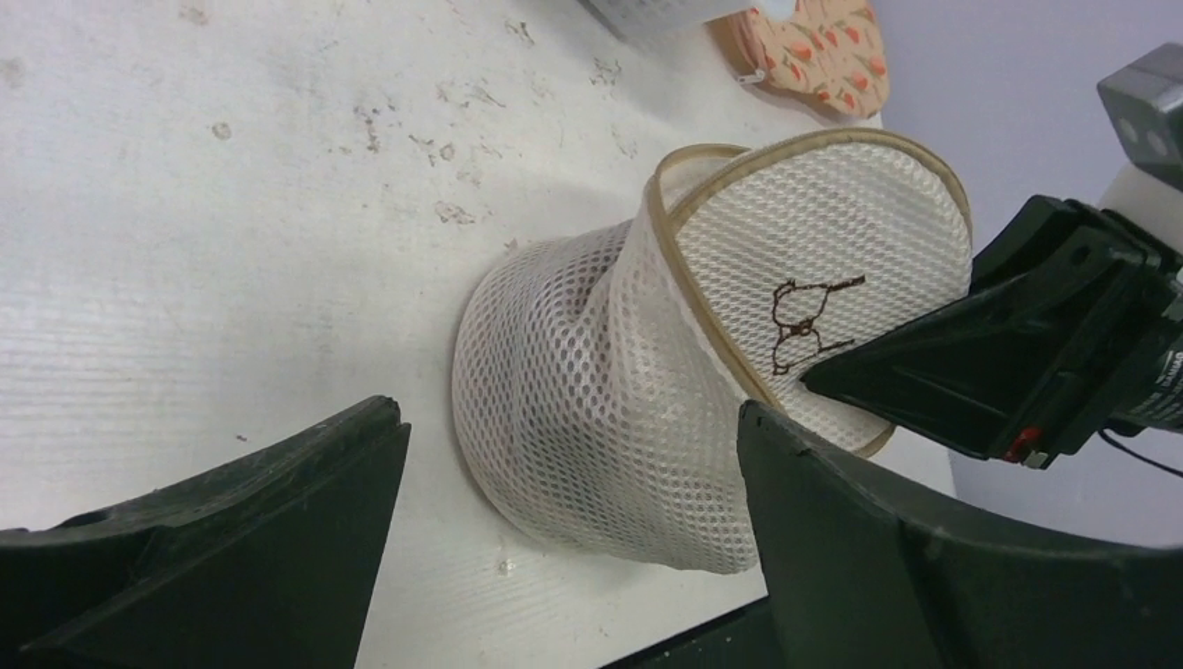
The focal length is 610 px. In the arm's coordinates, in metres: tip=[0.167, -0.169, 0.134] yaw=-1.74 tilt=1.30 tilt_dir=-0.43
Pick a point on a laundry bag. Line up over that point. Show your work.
Laundry bag: pixel (663, 317)
Where the gripper would land: (354, 454)
Gap right in the picture ≈ 0.043 m
Gap up in the picture ≈ 0.037 m
Picture right, in the arm's axes = (cos(yaw), sin(yaw)) = (cos(-1.74), sin(-1.74)) = (-0.168, -0.986)
Picture up, in the arm's axes = (-sin(yaw), cos(yaw)) = (0.986, -0.168)
Move = gap right × picture right + gap up × picture up = 0.043 × (-0.168, -0.986) + 0.037 × (0.986, -0.168) = (0.029, -0.049) m
Target = tip + move = (0.167, -0.169) + (0.029, -0.049) = (0.196, -0.218) m
Length of the move = √(0.029² + (-0.049)²) = 0.057 m
Already lined up (within 0.02 m)? 0.057 ≥ 0.02, so no
